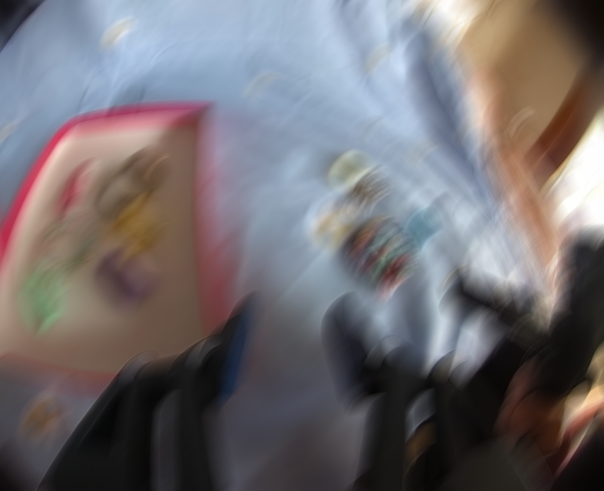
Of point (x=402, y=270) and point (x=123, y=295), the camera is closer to point (x=123, y=295).
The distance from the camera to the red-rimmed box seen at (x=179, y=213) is 18.3 centimetres.
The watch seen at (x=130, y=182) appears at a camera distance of 18.3 centimetres.
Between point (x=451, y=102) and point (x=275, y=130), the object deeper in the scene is point (x=451, y=102).
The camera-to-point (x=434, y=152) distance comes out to 44.5 centimetres.
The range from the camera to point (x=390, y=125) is 41.5 centimetres.
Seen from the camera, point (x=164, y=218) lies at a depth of 17.7 centimetres.
